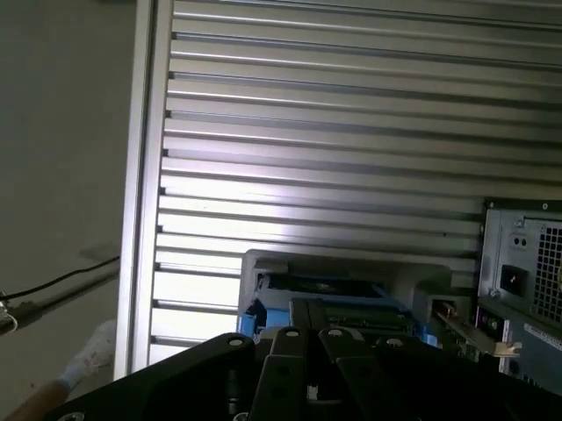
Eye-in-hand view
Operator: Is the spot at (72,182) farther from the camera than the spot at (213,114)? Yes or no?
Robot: Yes.
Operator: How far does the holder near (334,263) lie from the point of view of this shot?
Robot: 36.2 centimeters.
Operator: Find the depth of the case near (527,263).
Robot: 30.7 centimeters.
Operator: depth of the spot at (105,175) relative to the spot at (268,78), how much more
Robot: 79.9 centimeters.
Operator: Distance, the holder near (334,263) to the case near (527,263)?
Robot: 17.4 centimeters.
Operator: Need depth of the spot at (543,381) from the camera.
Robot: 26.2 centimeters.
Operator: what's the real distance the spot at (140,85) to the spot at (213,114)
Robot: 8.1 centimeters.
